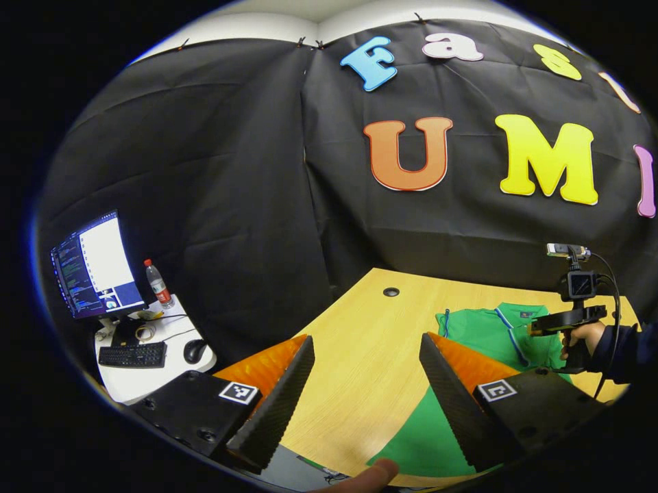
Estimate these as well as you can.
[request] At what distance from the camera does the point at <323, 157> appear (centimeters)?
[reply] Somewhere near 78.5 centimeters.
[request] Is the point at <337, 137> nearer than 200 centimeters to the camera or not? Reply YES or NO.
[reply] YES
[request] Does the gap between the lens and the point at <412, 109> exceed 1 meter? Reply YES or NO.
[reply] NO
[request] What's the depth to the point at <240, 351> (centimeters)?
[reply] I'd say 86.0 centimeters.
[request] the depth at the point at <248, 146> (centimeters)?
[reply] 67.9 centimeters from the camera.
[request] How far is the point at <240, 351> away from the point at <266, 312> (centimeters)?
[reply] I'd say 27.3 centimeters.
